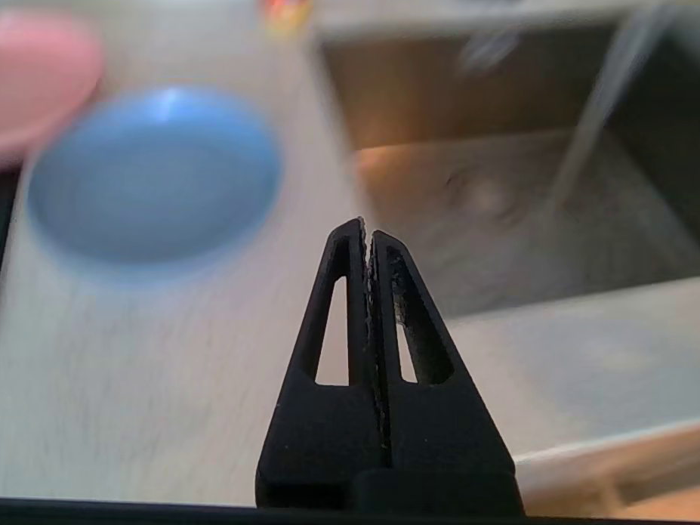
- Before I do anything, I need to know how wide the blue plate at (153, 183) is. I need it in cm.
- Maybe 20.3 cm.
